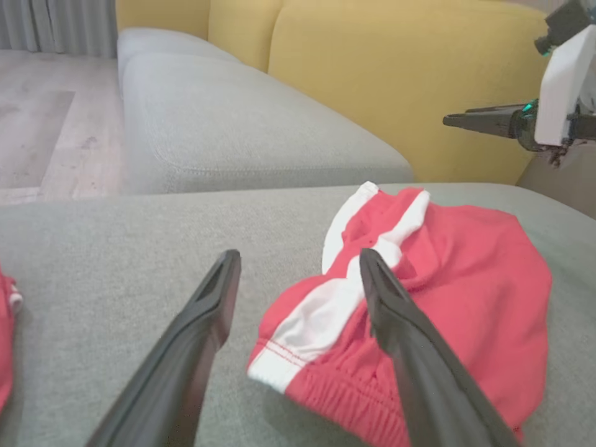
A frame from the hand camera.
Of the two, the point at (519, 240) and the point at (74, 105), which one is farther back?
the point at (74, 105)
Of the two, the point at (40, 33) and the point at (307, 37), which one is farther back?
the point at (40, 33)
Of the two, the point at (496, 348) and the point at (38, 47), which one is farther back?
the point at (38, 47)
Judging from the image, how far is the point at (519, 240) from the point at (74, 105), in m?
about 2.01 m
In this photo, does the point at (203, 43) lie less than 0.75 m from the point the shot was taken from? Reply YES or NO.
NO
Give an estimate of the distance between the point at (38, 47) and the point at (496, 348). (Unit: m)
about 3.76 m
